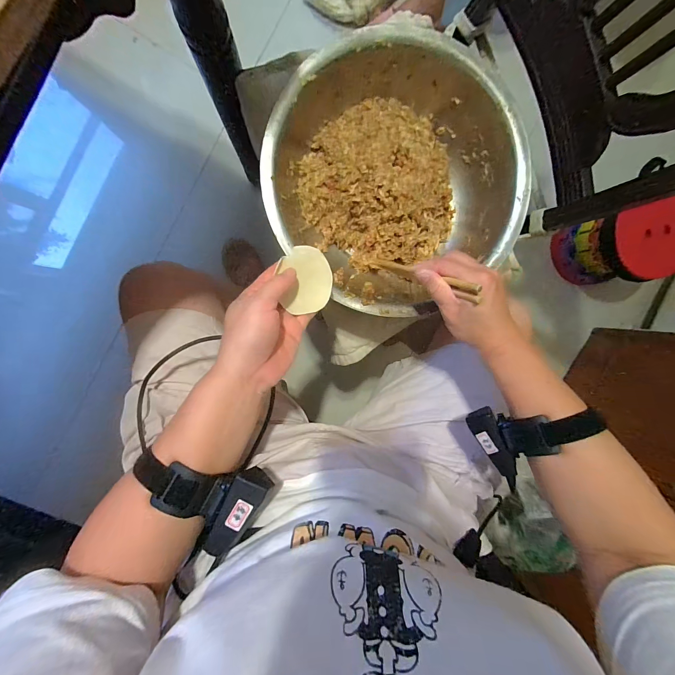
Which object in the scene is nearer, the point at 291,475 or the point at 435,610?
the point at 435,610

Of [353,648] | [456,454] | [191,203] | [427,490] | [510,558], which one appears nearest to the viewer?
[353,648]

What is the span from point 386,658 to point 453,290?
0.29 meters

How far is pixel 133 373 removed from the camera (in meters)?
0.41

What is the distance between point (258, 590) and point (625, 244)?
1.10 metres

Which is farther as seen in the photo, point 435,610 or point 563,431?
point 563,431

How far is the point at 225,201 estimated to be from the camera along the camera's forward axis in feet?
3.04

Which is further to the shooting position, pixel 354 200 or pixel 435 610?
pixel 354 200

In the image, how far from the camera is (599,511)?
0.857 ft

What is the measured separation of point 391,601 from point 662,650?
168 millimetres

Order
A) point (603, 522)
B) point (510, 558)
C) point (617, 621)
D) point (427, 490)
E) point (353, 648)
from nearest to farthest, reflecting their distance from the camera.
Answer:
point (353, 648) < point (617, 621) < point (603, 522) < point (427, 490) < point (510, 558)

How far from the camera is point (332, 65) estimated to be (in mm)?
372

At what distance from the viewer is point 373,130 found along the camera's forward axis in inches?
17.14

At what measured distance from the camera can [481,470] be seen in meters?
0.43

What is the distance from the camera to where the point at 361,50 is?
1.213 ft

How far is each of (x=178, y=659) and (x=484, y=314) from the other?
0.35 m

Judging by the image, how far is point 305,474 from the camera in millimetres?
332

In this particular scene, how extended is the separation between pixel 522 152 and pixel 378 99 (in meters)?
0.21

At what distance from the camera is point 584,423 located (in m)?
0.28

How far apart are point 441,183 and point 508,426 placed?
338mm

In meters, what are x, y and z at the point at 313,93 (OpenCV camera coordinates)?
(-0.030, -0.306, 0.387)

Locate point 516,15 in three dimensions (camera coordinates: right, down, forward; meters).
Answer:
(0.261, -0.470, 0.450)

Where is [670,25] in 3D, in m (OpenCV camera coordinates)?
(0.363, -0.340, 0.337)
